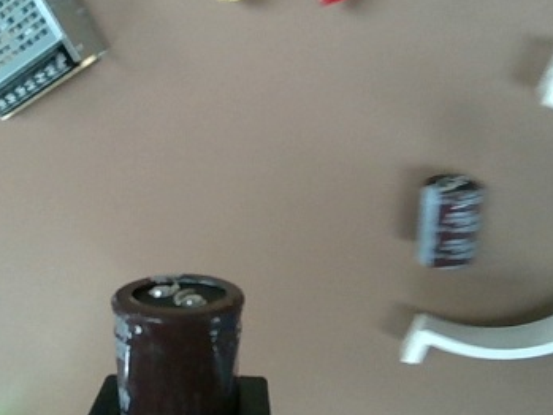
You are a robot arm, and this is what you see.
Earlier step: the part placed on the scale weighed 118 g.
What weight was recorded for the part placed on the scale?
118 g
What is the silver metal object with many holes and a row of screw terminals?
It looks like a metal-cased power supply.
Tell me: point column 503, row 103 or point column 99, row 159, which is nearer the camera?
Point column 503, row 103
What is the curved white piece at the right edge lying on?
The curved white piece is lying on the plain tan surface.
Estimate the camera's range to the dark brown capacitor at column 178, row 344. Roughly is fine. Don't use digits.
Thirteen centimetres
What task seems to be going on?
Picking up and sorting parts
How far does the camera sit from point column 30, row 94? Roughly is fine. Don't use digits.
Thirty-eight centimetres
